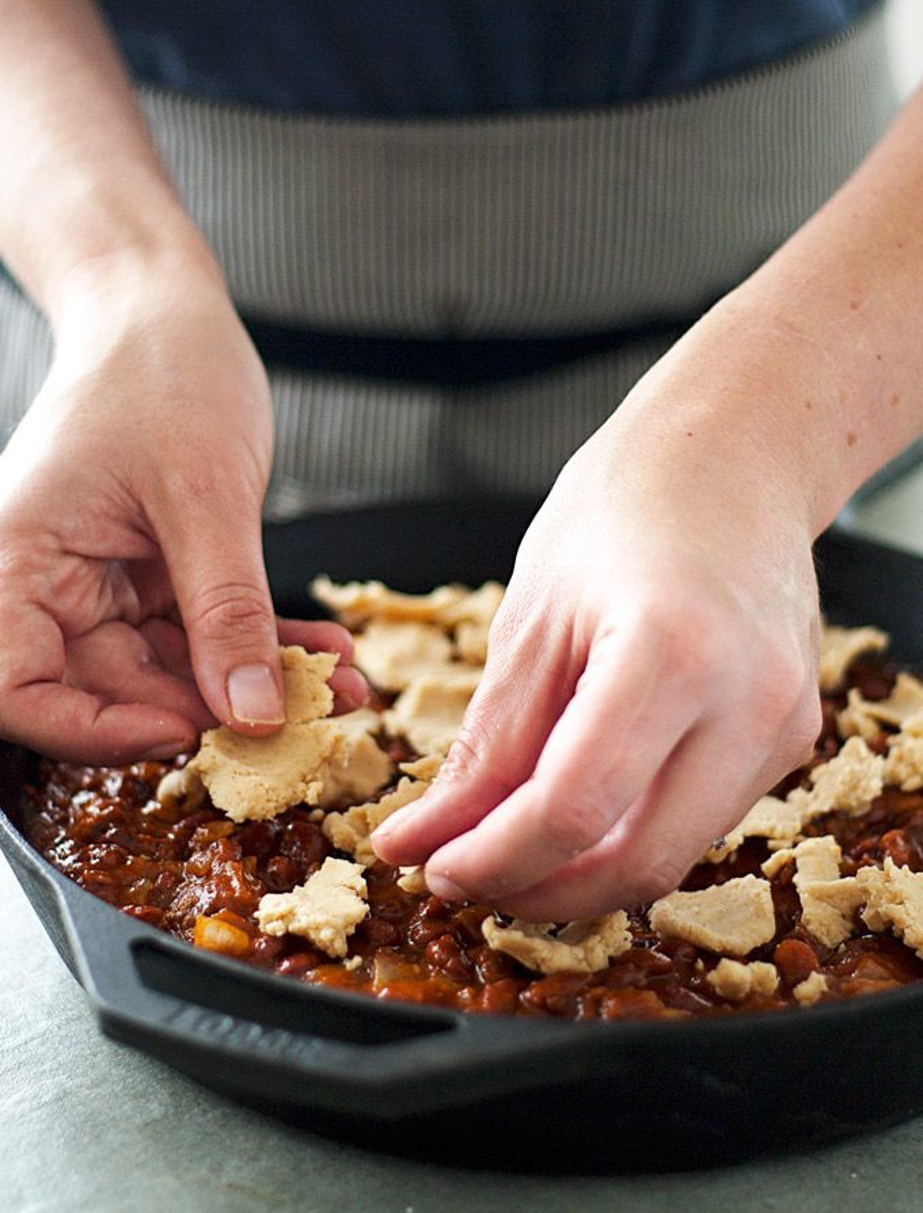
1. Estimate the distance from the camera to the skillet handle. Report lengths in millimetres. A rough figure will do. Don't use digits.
five hundred fifty-three millimetres
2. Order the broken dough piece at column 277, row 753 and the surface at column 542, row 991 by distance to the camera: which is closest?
the surface at column 542, row 991
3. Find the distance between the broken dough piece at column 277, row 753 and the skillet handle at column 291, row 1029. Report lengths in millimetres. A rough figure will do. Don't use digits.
one hundred fifty millimetres
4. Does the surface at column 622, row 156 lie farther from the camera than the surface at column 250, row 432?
yes
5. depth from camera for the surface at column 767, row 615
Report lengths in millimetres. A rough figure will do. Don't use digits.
five hundred sixty millimetres
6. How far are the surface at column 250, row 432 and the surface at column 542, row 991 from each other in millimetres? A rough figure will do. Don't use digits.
two hundred twenty-one millimetres
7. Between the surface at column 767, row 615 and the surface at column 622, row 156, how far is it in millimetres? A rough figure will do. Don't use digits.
three hundred forty-eight millimetres
